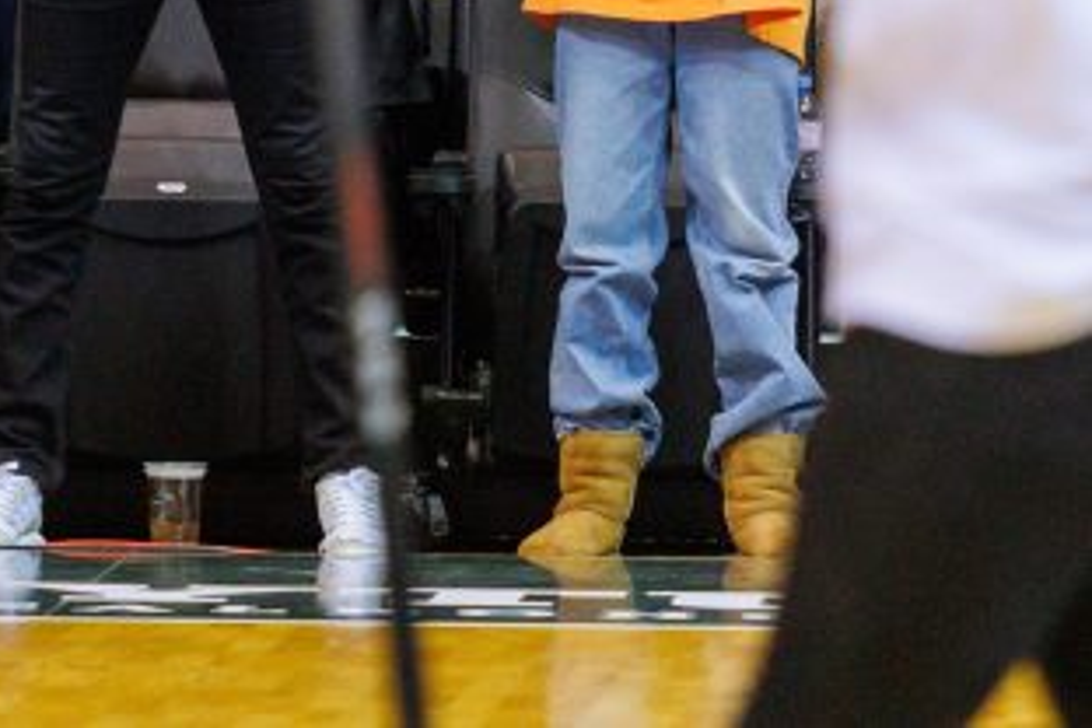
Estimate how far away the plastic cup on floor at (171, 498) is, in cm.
1496.9
